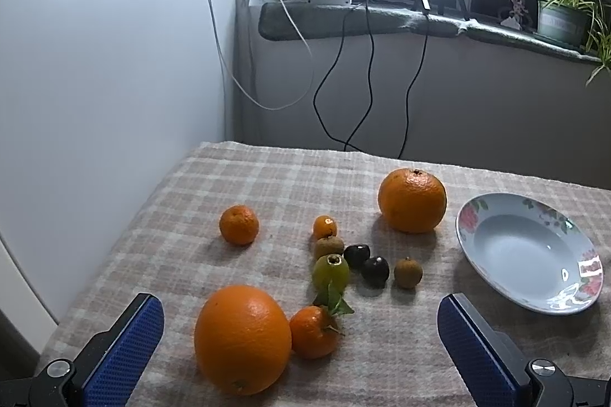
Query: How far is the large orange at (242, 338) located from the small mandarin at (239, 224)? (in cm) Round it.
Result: approximately 15 centimetres
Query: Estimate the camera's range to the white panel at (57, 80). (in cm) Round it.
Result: approximately 23 centimetres
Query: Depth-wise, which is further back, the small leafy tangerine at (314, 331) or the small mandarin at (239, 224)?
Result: the small mandarin
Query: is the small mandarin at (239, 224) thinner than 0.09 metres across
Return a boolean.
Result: true
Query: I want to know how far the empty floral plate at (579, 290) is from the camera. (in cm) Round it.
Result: approximately 24 centimetres
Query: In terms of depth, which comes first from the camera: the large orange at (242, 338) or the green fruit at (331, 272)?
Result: the large orange
